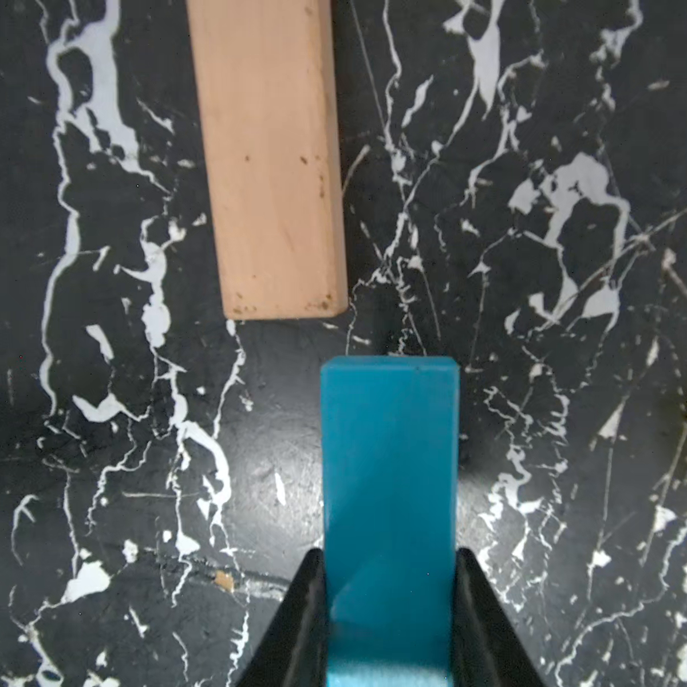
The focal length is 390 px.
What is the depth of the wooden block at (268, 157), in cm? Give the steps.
Actual size ~ 3.1 cm
Edge pixels: (206, 161), (338, 153)
Apparent size = sqrt((338 - 206)**2 + (161 - 153)**2) = 132 px
Distance from the camera = focal length * actual size / apparent size = 390 * 3.1 / 132 = 9.2 cm
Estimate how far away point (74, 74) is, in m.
0.105
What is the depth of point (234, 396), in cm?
11.8
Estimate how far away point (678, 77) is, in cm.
9.5
